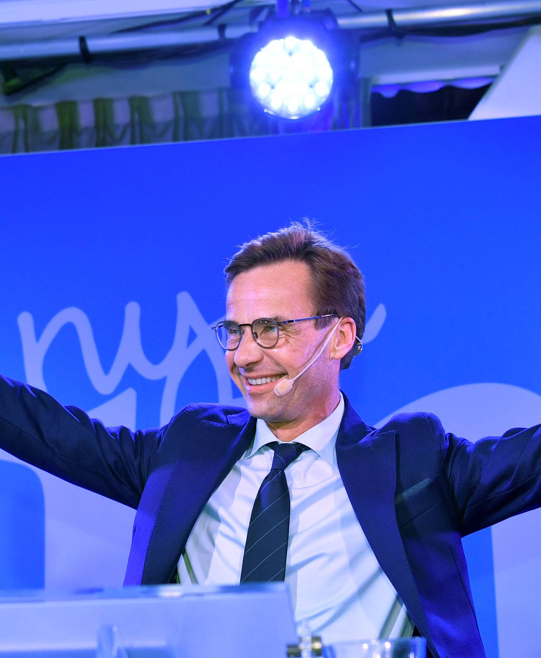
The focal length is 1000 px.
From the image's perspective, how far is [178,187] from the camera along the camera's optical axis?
130 inches

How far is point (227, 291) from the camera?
265 cm

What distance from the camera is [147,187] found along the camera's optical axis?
3323 mm

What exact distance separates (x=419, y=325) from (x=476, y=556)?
27.8 inches

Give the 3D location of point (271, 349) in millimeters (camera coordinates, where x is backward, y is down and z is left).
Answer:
(-2316, 48, -3)

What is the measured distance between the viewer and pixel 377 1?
12.3ft

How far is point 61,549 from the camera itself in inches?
118

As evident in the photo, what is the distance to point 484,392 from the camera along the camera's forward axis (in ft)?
9.73

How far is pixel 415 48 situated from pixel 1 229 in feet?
6.27

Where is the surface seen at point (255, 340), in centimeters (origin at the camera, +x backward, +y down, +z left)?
(-231, 3, 4)

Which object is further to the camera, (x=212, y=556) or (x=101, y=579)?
(x=101, y=579)

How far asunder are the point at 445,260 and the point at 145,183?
1023mm

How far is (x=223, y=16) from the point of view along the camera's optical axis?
378cm

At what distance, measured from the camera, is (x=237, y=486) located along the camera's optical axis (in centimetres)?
224

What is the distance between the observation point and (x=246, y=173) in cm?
328

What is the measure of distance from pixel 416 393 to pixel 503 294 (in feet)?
1.33

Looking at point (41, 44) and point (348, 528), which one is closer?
point (348, 528)

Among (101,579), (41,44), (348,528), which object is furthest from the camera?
(41,44)

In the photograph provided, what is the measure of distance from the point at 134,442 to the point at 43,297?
0.99 meters

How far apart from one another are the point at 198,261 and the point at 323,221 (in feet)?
1.38

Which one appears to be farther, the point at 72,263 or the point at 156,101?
the point at 156,101

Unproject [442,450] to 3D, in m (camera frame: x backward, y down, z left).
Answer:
(-2.23, 0.27, -0.39)

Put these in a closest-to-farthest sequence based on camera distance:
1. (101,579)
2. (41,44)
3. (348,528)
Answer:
1. (348,528)
2. (101,579)
3. (41,44)
